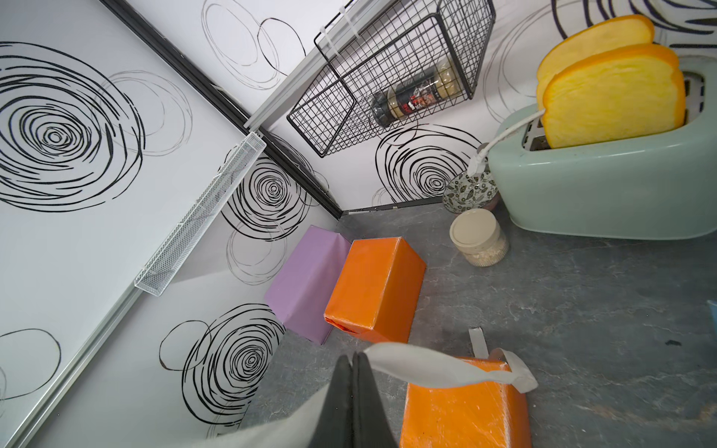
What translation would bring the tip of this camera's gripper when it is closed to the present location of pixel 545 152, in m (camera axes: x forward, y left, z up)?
(0.227, -0.251, 0.136)

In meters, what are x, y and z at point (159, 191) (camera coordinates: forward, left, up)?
(0.644, 0.493, 0.075)

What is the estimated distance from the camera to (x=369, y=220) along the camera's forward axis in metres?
0.799

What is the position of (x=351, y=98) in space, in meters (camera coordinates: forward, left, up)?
(0.506, -0.001, 0.235)

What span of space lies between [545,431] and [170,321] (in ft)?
2.557

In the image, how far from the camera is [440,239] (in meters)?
0.571

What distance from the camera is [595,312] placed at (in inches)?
13.07

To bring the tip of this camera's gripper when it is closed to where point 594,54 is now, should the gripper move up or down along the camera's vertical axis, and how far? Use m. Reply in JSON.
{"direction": "up", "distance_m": 0.216}

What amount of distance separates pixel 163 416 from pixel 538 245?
91.4 cm

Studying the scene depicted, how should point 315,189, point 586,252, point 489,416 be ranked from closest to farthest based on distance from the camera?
point 489,416 → point 586,252 → point 315,189

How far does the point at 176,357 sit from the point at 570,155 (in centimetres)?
89.3

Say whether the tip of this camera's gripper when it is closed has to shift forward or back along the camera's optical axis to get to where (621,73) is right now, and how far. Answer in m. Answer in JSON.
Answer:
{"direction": "forward", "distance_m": 0.149}

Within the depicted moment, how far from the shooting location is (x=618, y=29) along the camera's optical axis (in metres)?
0.260

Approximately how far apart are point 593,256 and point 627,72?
23.8 cm

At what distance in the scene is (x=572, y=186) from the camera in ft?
1.051

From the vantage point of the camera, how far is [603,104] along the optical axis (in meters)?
0.269

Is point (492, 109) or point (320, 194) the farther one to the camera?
point (320, 194)

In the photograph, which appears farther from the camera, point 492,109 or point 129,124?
point 129,124

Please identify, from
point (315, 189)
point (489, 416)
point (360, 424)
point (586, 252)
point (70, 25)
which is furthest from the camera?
point (315, 189)

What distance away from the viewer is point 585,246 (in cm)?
38.2

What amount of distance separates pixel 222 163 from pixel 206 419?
671mm

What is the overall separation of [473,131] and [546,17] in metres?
0.195

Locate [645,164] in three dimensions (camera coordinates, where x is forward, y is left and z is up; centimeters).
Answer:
(25.9, -30.6, 5.7)

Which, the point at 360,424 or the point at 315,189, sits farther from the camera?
the point at 315,189

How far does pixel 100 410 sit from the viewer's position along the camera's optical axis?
0.553 meters

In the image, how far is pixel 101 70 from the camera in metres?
0.582

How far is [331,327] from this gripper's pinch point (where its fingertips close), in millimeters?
575
